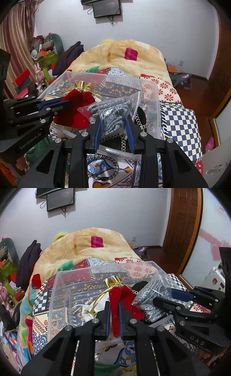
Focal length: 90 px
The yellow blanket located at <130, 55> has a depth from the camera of 54 centimeters.
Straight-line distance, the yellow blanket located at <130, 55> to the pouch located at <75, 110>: 52 centimeters.
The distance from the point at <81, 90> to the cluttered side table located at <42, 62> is 159 centimeters.
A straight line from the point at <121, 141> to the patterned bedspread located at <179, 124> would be 17 centimeters long.
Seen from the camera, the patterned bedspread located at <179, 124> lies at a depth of 18 centimeters.
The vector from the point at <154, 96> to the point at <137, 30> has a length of 131 centimeters.
